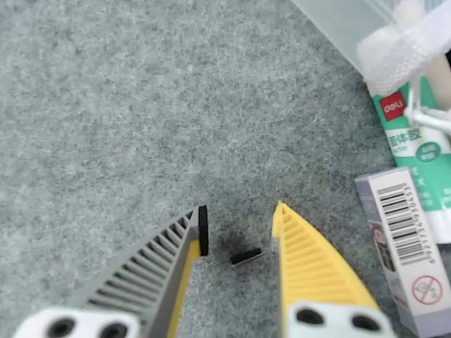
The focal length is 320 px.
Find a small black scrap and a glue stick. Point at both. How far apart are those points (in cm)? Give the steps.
Small black scrap: pixel (246, 257), depth ≈ 13.2 cm
Glue stick: pixel (412, 137), depth ≈ 11.8 cm
Difference in the image plane ≈ 7.6 cm
Depth difference = 13.2 − 11.8 = 1.4 cm
Straight-line distance = √(difference in the image plane² + depth difference²) = √(7.6² + 1.4²) = 7.7 cm
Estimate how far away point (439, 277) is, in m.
0.113
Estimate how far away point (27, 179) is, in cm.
14.3
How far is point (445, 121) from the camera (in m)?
0.101
